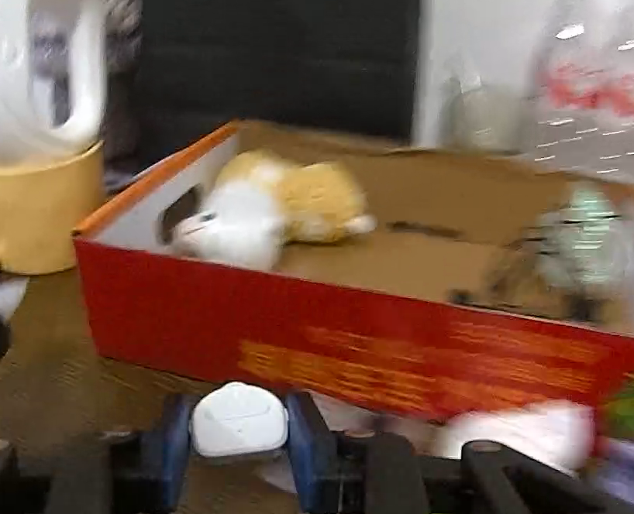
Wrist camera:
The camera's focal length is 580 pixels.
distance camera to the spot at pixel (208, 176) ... 404 millimetres.
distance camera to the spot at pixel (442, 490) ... 87 millimetres.
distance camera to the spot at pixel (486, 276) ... 393 millimetres.
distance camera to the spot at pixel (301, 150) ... 444 millimetres.
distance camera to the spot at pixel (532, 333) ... 220 millimetres.
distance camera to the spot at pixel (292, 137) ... 442 millimetres.
